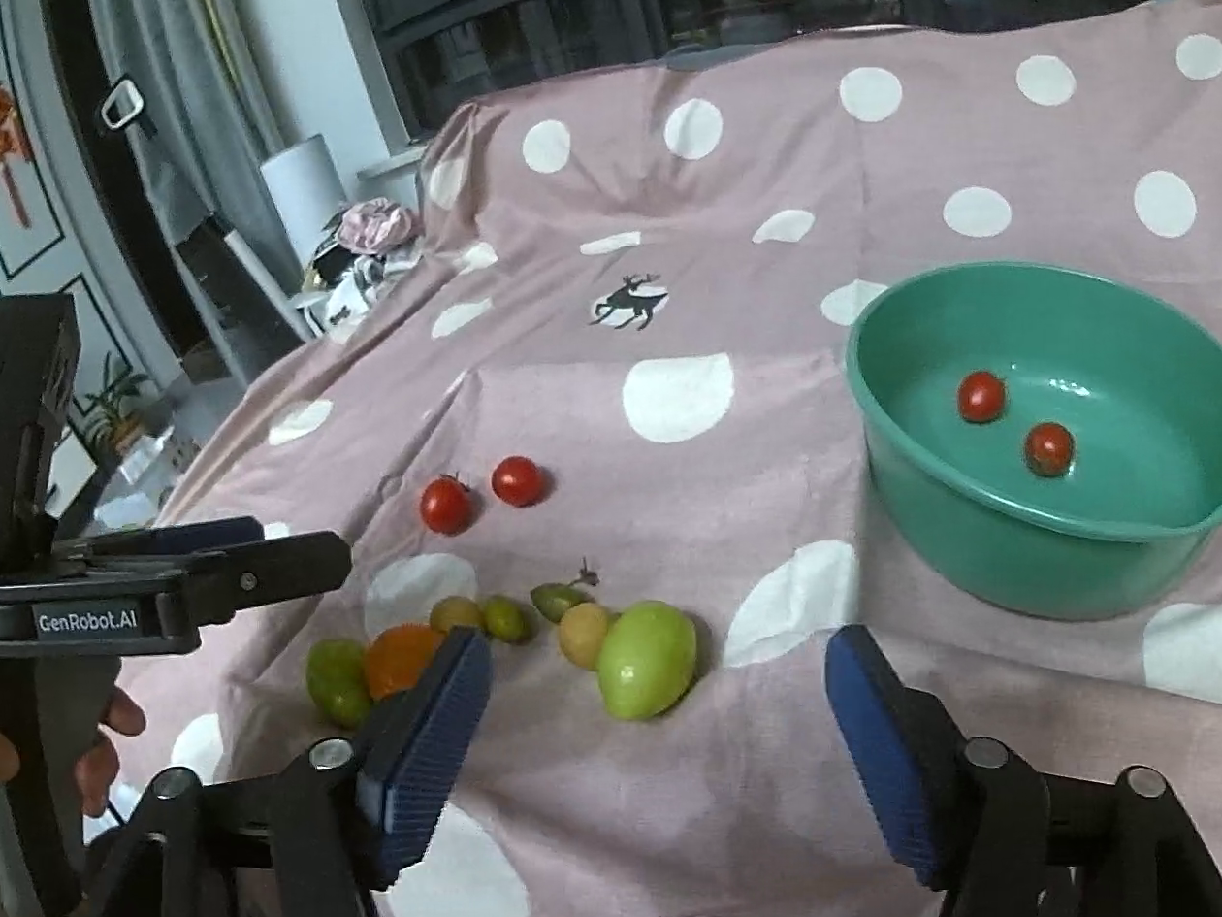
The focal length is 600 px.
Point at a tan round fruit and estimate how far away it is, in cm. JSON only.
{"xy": [581, 630], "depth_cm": 24.0}
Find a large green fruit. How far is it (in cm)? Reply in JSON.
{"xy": [646, 665], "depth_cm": 21.1}
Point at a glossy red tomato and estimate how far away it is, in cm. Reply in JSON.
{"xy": [980, 398], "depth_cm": 29.6}
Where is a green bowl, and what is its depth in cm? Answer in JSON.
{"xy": [1169, 424], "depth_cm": 23.6}
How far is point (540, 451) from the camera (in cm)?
36.8
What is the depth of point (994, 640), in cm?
20.8
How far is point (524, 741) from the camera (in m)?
0.224
